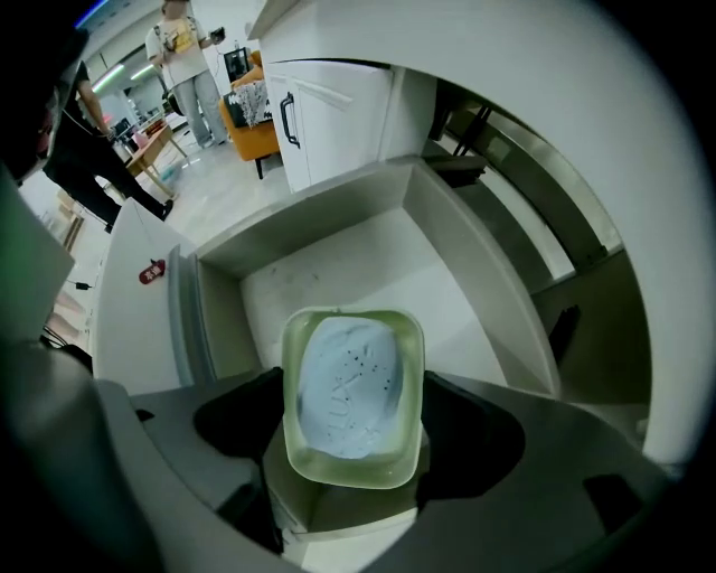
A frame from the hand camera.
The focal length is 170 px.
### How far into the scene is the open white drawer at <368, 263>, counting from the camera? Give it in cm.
16.3

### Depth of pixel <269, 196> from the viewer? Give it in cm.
86.3

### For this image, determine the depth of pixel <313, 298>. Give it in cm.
15.6

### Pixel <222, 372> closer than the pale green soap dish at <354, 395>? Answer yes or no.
no

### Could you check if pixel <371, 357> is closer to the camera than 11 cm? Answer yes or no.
yes

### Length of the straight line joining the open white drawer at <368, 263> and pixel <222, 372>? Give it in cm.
15.1

